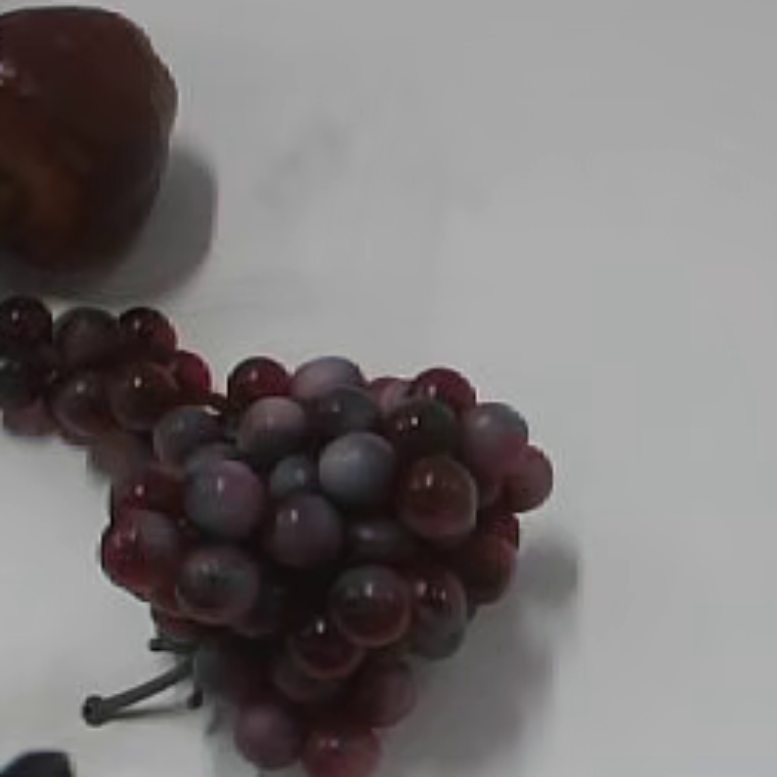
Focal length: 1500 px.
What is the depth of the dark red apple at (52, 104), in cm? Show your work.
Actual span ≈ 7.6 cm
Endpoints: (3, 253), (86, 6)
Span in the image = √((86 − 3)² + (253 − 6)²) = 261 px
Depth = focal length × actual span ÷ span in the image = 1500 × 7.6 ÷ 261 = 43.7 cm
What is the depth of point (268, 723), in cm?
34.5
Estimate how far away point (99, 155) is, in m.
0.431
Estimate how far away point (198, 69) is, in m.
0.528
